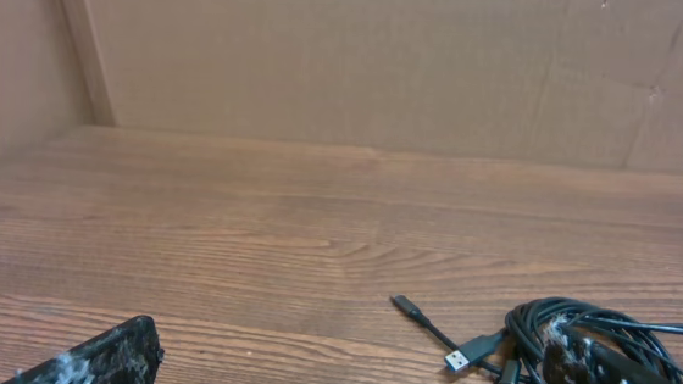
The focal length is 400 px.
Input: Does the silvery USB plug at (460, 361) need moving right or left to be centred horizontally in the frame?
Output: left
Input: Which lateral direction in the image, right or left, should the small dark plug at (404, 302) be shifted to align with the gripper?
Output: left
Input: Moving the small dark plug at (404, 302) toward the silvery USB plug at (460, 361): up or down, as seen in the picture?
Output: down
Input: If the camera-carrying gripper advances 30 cm, do the fingertips stop short of the point even with the silvery USB plug at (460, 361)?
Output: nope
